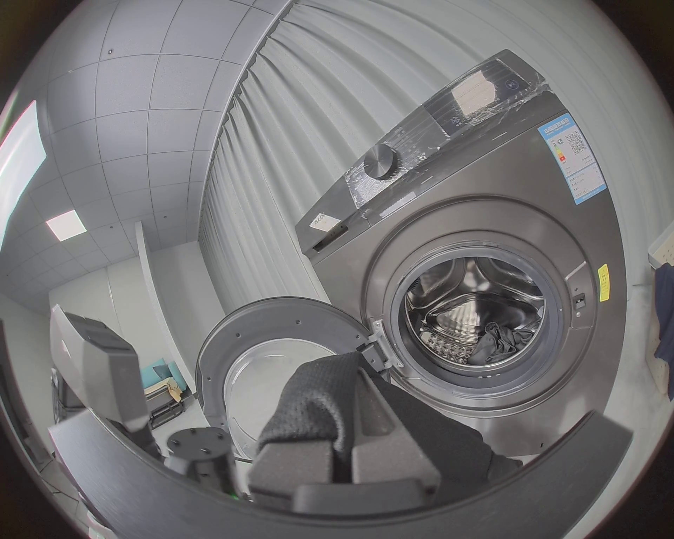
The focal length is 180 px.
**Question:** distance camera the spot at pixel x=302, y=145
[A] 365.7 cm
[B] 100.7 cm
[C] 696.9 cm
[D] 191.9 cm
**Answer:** B

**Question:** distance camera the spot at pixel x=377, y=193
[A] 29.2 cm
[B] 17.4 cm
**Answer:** A

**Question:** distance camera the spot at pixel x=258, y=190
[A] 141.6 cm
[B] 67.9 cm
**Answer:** A

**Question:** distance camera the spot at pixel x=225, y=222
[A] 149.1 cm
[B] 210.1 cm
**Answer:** B

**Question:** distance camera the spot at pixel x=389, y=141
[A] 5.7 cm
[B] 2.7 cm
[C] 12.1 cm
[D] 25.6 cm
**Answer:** D

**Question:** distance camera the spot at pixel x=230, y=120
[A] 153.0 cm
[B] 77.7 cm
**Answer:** A

